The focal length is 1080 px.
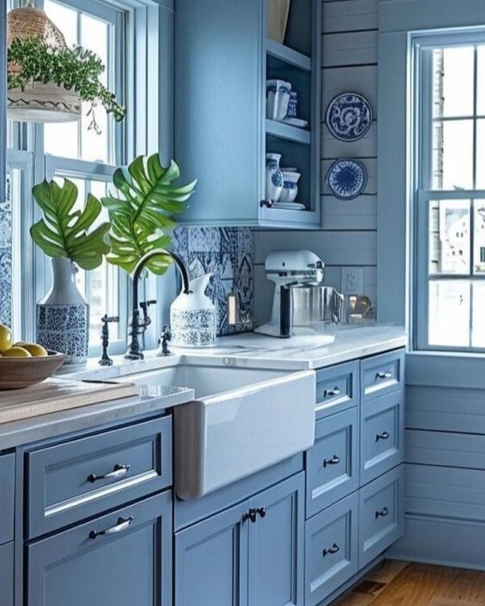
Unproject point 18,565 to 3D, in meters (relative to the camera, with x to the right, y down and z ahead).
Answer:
(-0.42, 0.49, 2.03)

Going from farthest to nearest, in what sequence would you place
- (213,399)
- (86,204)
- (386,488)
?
(386,488), (86,204), (213,399)

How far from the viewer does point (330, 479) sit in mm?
3625

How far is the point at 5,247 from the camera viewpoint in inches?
119

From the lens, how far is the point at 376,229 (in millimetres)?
4524

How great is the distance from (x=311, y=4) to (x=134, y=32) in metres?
0.93

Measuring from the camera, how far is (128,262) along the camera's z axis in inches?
140

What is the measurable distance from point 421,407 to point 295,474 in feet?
4.26

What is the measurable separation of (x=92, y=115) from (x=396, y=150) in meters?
1.41

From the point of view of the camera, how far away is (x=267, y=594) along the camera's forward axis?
3140 millimetres

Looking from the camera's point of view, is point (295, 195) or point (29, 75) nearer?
point (29, 75)

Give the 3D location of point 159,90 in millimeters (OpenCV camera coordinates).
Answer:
(-300, -773, 3886)

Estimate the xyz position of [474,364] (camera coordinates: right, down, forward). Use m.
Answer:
(0.92, 0.24, 4.34)

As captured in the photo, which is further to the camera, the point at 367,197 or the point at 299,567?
the point at 367,197

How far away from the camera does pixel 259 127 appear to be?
12.9 ft

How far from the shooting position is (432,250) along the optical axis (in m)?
4.54

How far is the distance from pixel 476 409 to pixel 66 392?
7.99 ft

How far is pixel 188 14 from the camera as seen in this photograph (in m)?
3.97

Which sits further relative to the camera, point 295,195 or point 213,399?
point 295,195

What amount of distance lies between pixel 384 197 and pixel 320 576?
1641 millimetres

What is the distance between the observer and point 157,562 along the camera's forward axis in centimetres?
253

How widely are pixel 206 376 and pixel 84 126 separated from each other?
0.93m

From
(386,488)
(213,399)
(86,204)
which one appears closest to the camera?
(213,399)
